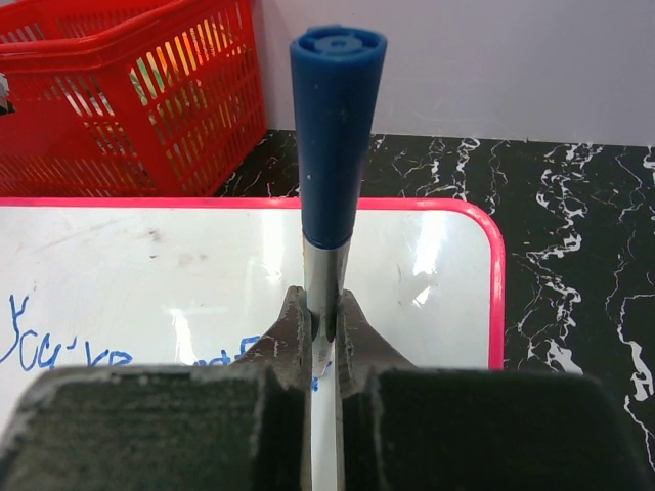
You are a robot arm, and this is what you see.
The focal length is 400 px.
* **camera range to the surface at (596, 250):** 0.396 metres
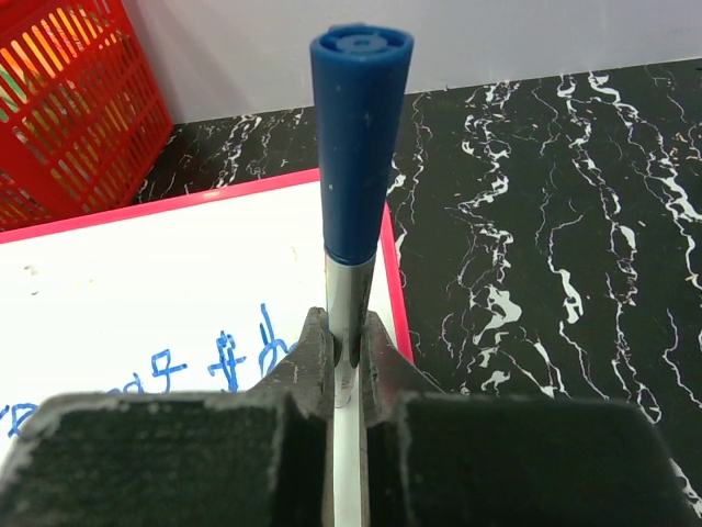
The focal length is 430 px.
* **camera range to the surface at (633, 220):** 0.375 metres
